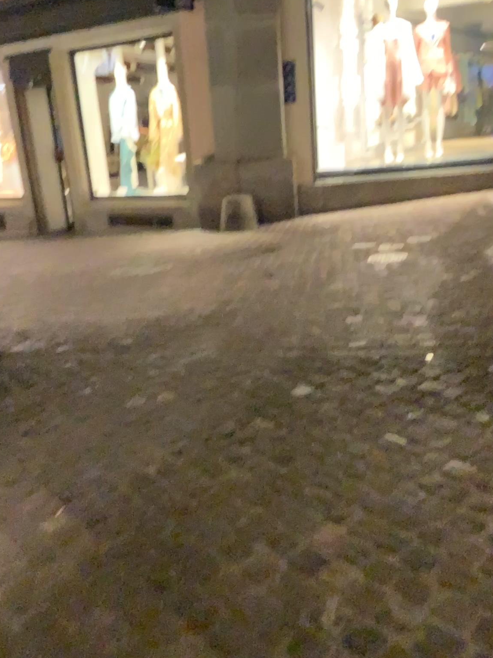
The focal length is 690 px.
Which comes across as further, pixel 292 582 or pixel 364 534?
pixel 364 534

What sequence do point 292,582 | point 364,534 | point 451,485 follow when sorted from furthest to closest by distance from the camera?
1. point 451,485
2. point 364,534
3. point 292,582

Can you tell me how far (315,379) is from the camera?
3034mm

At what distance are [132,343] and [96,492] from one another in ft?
5.03

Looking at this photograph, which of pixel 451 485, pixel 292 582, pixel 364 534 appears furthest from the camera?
pixel 451 485

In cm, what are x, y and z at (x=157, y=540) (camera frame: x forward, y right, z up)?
(210, -27, -63)

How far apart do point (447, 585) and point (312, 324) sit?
6.98ft

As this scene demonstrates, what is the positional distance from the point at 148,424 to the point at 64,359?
1.10 metres

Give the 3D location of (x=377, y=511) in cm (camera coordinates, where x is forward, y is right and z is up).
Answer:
(206, 39, -54)

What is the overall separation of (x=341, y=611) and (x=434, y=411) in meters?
1.08

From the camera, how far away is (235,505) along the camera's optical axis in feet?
7.22

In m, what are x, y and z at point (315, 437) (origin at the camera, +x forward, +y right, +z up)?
(2.53, 0.25, -0.39)

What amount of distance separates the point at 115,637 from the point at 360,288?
111 inches

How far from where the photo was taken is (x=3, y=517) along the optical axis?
236 cm

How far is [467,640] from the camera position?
1.57m

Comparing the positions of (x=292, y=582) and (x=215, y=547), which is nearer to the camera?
(x=292, y=582)

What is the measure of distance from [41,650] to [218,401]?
1311mm

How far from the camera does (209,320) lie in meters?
4.07

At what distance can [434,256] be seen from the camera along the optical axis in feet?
15.0

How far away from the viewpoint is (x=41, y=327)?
13.9 ft

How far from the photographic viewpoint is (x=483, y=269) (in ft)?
13.7

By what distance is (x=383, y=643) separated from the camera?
5.27 ft
